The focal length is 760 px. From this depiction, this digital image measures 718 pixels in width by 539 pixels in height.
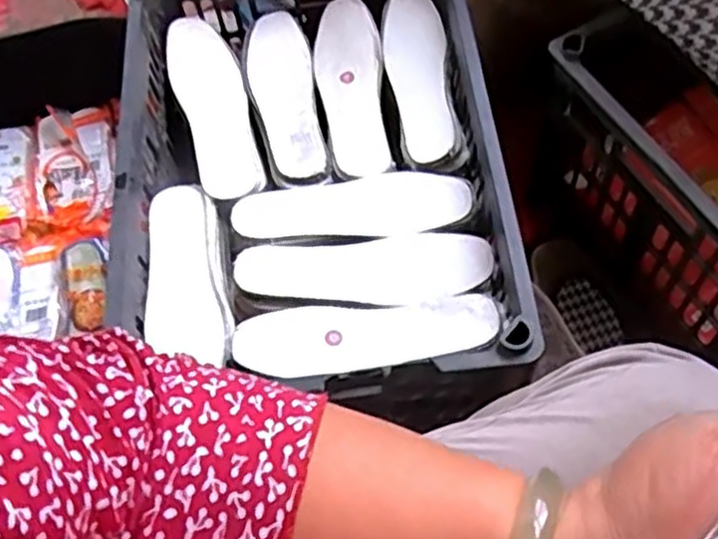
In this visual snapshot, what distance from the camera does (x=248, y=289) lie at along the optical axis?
680 millimetres

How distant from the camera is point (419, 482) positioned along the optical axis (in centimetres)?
28.0

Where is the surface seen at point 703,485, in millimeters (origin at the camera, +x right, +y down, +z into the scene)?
(120, 75, 260)

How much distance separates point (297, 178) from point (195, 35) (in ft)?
0.739

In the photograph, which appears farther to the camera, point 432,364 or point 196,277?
point 196,277

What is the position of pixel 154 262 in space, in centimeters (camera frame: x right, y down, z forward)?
(-18.9, -0.6, 70.4)

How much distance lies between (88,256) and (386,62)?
16.22 inches

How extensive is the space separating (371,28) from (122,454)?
0.650 meters

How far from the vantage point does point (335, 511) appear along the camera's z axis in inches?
11.00

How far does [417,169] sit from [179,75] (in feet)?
0.950

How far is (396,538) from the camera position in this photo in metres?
0.274

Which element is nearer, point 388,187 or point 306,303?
point 306,303

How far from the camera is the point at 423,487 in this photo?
0.916 ft

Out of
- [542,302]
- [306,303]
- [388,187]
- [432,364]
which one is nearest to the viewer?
[432,364]

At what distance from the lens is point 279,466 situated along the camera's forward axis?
0.952 ft

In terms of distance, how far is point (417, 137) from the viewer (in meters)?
0.758

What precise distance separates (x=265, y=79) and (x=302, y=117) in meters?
0.071

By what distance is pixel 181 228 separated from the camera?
718 mm

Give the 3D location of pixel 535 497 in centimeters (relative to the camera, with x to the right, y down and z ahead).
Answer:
(6.5, 8.4, 27.8)

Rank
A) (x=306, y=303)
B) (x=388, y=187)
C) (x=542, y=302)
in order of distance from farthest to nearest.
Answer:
(x=542, y=302)
(x=388, y=187)
(x=306, y=303)

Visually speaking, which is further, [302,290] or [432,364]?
[302,290]

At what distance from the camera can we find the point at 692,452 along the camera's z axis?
26.3 cm

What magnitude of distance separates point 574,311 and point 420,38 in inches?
13.61
